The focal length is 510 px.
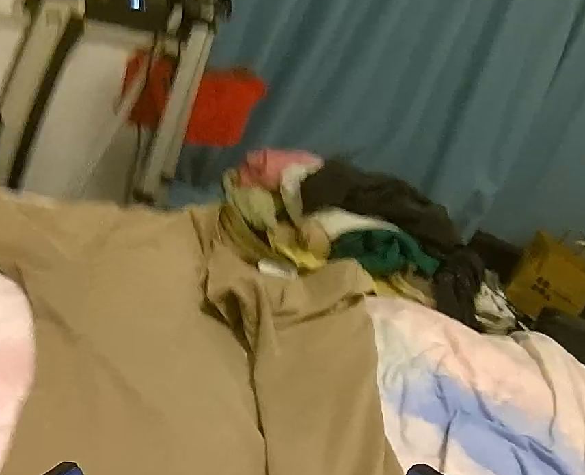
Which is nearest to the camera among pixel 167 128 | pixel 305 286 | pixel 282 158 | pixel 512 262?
pixel 305 286

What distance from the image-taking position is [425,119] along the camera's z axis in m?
1.649

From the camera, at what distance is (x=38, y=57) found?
1119 millimetres

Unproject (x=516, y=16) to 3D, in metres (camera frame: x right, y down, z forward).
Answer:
(0.761, -0.789, 1.493)

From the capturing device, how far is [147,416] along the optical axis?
35.9cm

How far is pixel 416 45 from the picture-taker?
1558 millimetres

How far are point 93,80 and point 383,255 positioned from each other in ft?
3.649

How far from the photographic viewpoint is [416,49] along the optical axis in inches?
61.57

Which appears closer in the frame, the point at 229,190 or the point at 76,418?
the point at 76,418

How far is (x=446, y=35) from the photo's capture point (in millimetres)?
1526

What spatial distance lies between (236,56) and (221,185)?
1.374 ft

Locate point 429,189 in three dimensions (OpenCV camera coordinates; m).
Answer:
(0.470, -0.176, 1.702)

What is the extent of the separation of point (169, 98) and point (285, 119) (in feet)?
1.933

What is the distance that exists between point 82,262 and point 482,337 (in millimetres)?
555

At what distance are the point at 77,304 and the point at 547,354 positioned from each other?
686mm

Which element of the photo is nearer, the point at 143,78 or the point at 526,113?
the point at 143,78

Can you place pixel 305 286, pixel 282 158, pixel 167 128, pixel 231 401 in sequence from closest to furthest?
1. pixel 231 401
2. pixel 305 286
3. pixel 167 128
4. pixel 282 158

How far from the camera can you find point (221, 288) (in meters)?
0.506

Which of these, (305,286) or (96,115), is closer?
(305,286)

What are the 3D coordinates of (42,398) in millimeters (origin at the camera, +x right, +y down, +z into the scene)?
(-191, 117, 337)

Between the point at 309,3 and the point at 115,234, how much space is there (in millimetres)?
1257

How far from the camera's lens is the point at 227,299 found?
506mm

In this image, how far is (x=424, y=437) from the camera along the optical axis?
45.7 cm
